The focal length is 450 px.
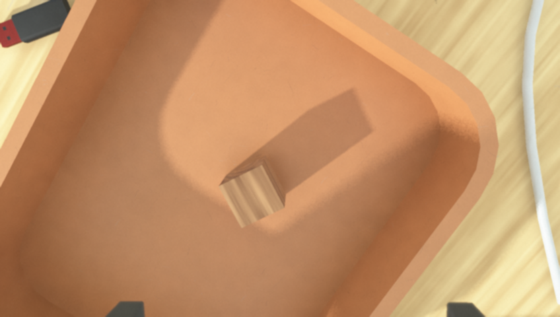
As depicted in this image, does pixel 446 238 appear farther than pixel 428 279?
No

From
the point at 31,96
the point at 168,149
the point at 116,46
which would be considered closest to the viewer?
the point at 31,96

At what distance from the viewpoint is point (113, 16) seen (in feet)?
0.679

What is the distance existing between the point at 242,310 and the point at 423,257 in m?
0.120

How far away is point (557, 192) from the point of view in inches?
9.84

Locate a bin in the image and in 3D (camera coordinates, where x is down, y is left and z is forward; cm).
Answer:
[209,111], at (-2.6, 3.9, 24.6)

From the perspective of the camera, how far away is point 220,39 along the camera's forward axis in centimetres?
23.8

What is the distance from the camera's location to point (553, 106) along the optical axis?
24.1 cm

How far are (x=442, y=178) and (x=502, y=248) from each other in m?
0.074

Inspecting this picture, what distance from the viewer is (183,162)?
0.252m

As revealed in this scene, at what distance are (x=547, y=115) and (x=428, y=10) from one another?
0.283 feet

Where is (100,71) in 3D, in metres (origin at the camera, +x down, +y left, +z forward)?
(-0.044, 0.092, 0.229)

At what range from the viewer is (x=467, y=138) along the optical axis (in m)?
0.203

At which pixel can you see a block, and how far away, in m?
[253,191], 0.228 m

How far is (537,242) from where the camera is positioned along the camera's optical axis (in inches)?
10.08

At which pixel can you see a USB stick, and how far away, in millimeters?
[34, 23], 236 millimeters

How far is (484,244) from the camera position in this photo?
0.258 m

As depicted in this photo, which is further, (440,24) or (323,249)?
(323,249)

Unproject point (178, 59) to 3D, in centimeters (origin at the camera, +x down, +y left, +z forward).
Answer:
(-5.3, 5.5, 24.1)

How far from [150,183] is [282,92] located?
0.091 metres
